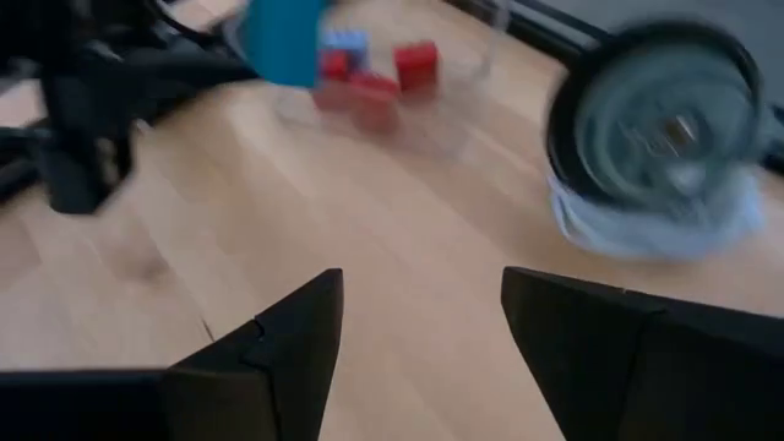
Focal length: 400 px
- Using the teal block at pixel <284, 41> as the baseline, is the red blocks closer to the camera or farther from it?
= farther
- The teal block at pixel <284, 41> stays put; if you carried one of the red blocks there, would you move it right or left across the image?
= left
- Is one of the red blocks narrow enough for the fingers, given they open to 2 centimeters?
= no
